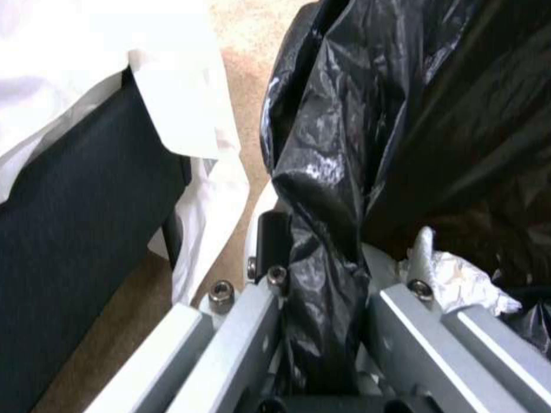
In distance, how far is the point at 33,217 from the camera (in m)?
0.210

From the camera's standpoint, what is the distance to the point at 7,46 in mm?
165

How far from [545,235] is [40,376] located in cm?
41.2

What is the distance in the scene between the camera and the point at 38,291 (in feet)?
0.759

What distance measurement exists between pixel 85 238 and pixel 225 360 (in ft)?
0.810

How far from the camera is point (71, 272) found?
0.256 meters

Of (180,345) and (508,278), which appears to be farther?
(508,278)

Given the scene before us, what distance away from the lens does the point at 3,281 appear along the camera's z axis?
20.4 cm

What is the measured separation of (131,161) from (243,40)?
78.1 cm

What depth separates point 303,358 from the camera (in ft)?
0.293

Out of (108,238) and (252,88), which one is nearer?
(108,238)

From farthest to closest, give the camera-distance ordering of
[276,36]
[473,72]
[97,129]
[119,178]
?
[276,36] > [119,178] > [97,129] > [473,72]

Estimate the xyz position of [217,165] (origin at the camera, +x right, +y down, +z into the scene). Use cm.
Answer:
(-7.9, -4.2, 39.6)

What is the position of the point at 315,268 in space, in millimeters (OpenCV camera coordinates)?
(13, 15, 91)

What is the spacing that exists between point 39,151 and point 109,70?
7.0 cm

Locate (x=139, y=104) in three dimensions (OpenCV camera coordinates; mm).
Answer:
(-128, -73, 270)

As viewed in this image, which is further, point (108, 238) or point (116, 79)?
point (108, 238)

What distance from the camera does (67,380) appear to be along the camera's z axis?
0.433 meters

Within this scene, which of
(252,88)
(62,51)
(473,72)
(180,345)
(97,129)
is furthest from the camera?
(252,88)

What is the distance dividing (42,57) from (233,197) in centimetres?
27.3

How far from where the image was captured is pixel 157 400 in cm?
6.6

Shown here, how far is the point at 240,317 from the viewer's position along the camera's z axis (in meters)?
0.083

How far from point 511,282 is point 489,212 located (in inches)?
1.77
